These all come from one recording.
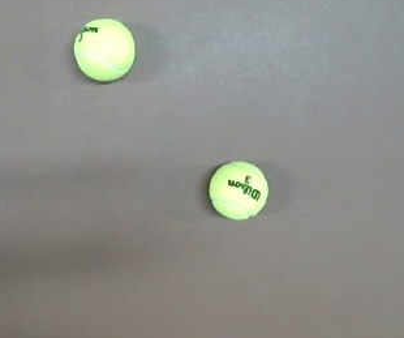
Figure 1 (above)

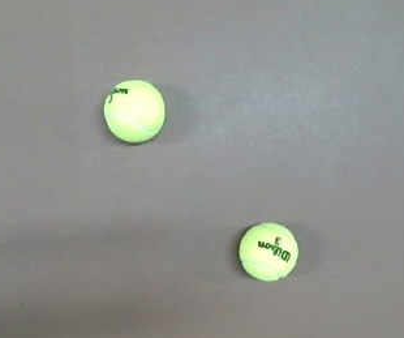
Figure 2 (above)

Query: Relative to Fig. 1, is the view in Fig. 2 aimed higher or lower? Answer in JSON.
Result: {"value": "higher"}
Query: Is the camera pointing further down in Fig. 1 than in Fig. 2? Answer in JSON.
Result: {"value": "yes"}
